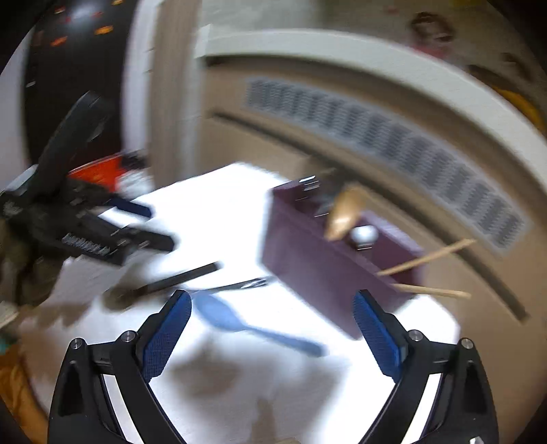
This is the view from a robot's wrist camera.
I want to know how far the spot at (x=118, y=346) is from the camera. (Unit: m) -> 0.057
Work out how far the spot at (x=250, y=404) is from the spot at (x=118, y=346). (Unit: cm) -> 14.6
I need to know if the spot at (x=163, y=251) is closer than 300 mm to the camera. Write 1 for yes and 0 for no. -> 1
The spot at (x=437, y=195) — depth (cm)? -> 22.5
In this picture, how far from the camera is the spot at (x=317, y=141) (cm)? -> 32.9
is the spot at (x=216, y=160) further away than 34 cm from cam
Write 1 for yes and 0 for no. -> 1
